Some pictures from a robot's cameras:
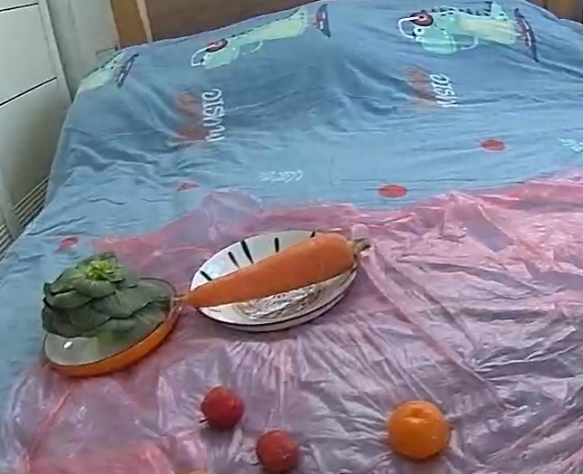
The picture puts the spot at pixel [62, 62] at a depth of 190.7 centimetres.
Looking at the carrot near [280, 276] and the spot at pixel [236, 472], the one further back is the carrot near [280, 276].
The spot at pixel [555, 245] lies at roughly 58.4 centimetres from the camera.
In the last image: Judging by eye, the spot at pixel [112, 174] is 117.2 centimetres from the camera.
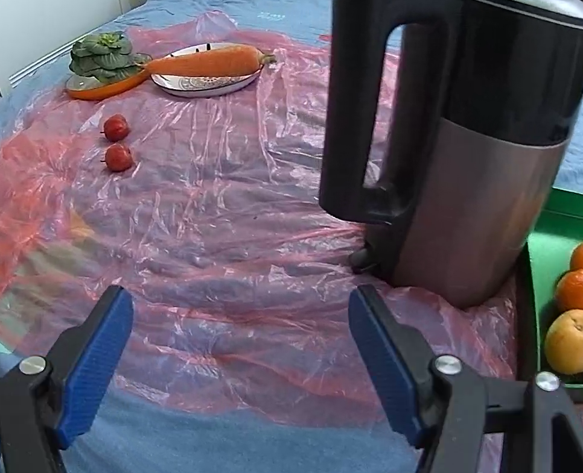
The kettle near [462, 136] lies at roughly 18.8 centimetres from the camera.
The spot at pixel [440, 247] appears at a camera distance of 25.1 centimetres.
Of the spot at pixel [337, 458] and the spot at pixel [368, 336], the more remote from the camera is the spot at pixel [337, 458].
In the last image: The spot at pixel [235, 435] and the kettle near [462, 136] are 22.7 centimetres apart.
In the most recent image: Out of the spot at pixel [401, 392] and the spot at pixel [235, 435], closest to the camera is the spot at pixel [401, 392].
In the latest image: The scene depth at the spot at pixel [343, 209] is 22.1 centimetres.
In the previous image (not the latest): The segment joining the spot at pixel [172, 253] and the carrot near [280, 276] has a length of 19.9 centimetres.
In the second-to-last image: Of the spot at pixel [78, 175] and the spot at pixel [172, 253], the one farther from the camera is the spot at pixel [78, 175].
